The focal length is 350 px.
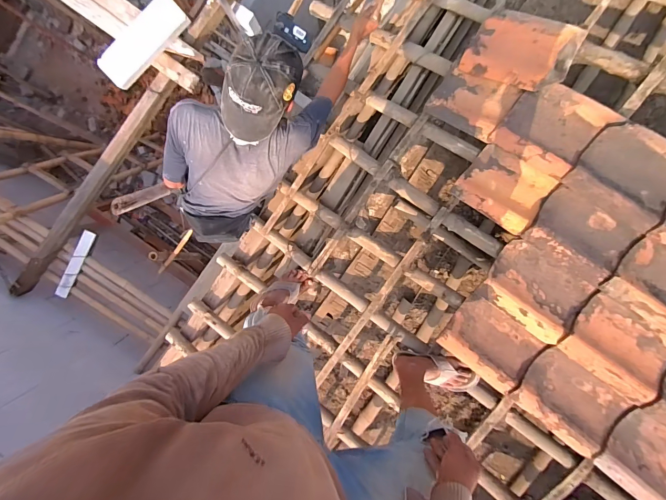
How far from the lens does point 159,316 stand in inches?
95.70

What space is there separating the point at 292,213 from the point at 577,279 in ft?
3.291

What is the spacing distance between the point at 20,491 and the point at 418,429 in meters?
0.755

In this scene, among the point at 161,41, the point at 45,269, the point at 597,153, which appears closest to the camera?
the point at 597,153

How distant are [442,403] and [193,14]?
260.4 cm

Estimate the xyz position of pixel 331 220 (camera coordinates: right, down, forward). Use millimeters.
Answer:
(-7, -116, 1286)

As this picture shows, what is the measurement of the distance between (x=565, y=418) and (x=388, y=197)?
923mm

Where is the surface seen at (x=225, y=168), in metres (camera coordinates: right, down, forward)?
(-0.330, -0.252, 1.043)

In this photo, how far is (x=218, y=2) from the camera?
196.1 centimetres

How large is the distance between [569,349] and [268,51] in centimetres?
112.9

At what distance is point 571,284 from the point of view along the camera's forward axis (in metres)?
1.046

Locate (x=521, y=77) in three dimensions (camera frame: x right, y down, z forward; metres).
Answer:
(0.592, -0.547, 1.071)

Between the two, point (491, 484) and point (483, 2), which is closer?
point (491, 484)

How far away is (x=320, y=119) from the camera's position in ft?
3.696

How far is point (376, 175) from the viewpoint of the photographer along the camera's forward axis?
1235 mm

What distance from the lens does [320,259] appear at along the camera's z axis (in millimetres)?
1297

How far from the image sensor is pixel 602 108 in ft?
3.305

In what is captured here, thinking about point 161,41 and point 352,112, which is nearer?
point 352,112

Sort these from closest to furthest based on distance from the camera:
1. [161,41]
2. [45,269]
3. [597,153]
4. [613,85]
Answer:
[597,153] → [613,85] → [161,41] → [45,269]

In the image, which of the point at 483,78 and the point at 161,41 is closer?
the point at 483,78

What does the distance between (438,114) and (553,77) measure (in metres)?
0.341

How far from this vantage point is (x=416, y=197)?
120.2 cm

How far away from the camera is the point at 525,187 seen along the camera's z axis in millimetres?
1097
